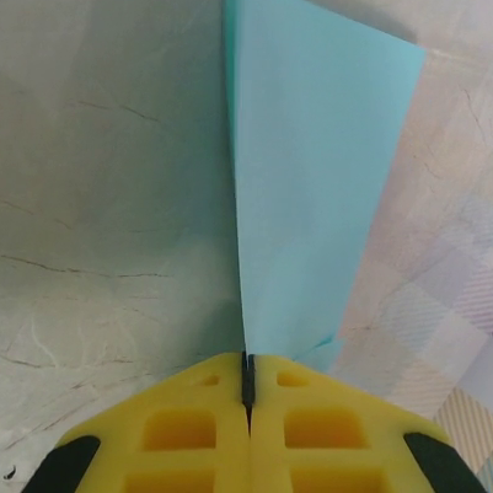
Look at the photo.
Is the folded turquoise paper at column 307, row 161 to the gripper's left or to its right?
Relative to the end effector, the folded turquoise paper at column 307, row 161 falls on the right.

Using the camera on the wrist, should the hand be nudged up or down to point right at the folded turquoise paper at column 307, row 161?
To be aimed dead at the folded turquoise paper at column 307, row 161, I should move in my camera view up.

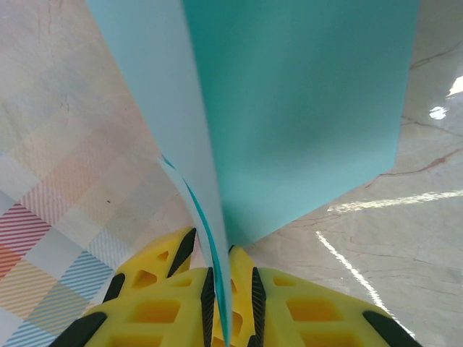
Is the paper plane at column 311, row 108 to the gripper's left or to its right?
Relative to the end effector, the paper plane at column 311, row 108 falls on the right.

Using the camera on the wrist, should the hand be nudged up or down to point right at the paper plane at column 311, row 108?
To be aimed dead at the paper plane at column 311, row 108, I should move in my camera view up.

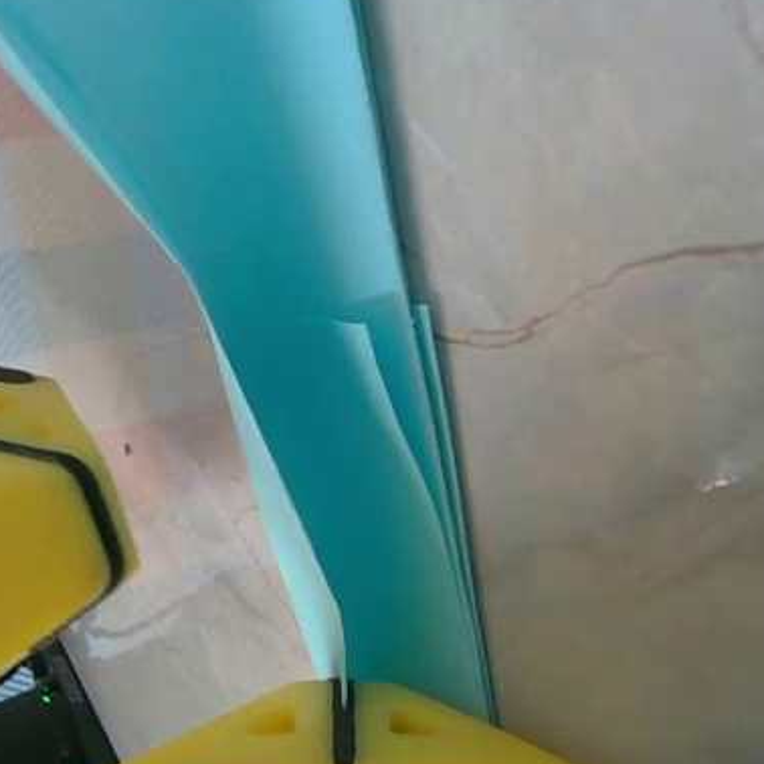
Using the camera on the wrist, should the hand be nudged up or down to point right at the stacked layers at column 283, row 243?
To be aimed dead at the stacked layers at column 283, row 243, I should move in my camera view up.

